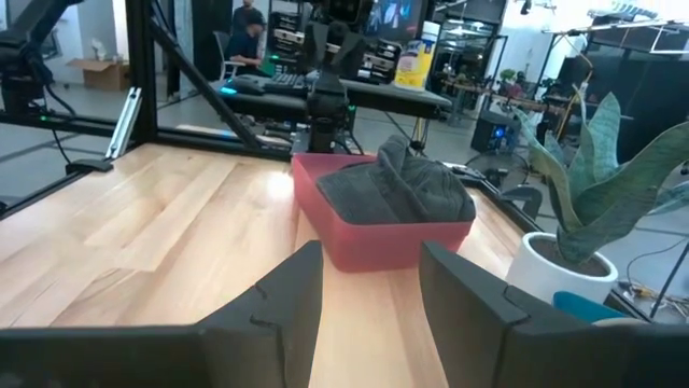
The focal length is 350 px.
(1) Distance of the pink bin at x=371, y=247 from the lens (centimeters)? Leave out the unit.
Solution: 39.9
